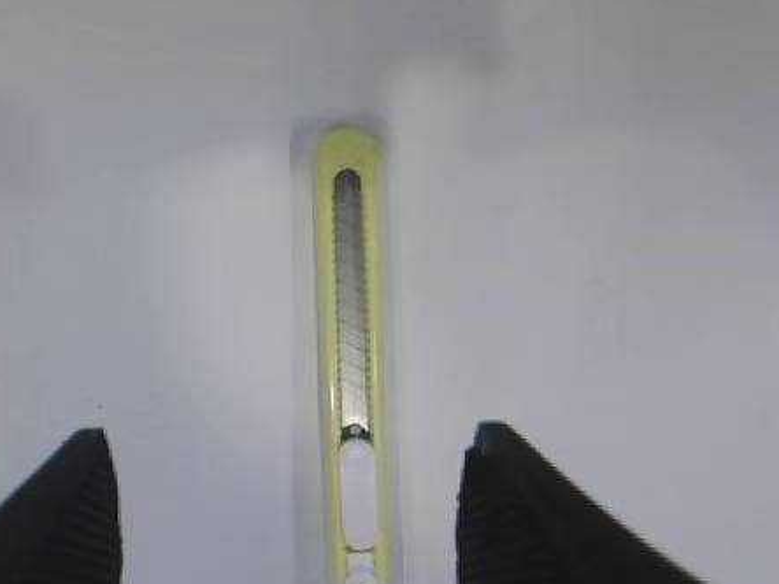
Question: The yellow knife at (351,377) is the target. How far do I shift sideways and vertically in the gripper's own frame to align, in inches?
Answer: right: 0.7; down: 1.5

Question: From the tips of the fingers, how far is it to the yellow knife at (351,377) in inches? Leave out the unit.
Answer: 3.5

